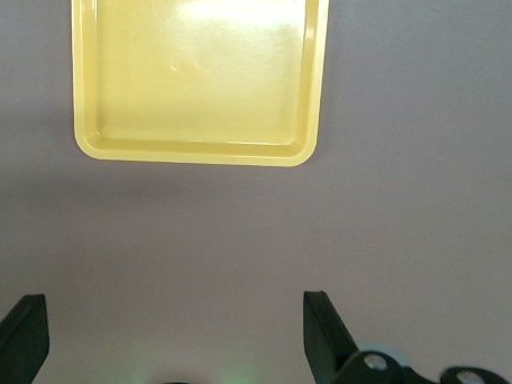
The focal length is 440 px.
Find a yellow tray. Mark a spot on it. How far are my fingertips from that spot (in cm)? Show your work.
Where the fingertips would meet: at (176, 300), depth ≈ 16.4 cm
Yellow tray: at (198, 56), depth ≈ 59.8 cm
Forward = object depth - fingertip depth = 59.8 - 16.4 = 43.4 cm
Right of the fingertips ≈ 0.2 cm
Down from the fingertips ≈ -17.7 cm
Total distance = √(forward² + right² + down²) = √(43.4² + 0.2² + (-17.7)²) = 46.9 cm
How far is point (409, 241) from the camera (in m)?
0.645
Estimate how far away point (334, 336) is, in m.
0.118
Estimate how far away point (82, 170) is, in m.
0.639
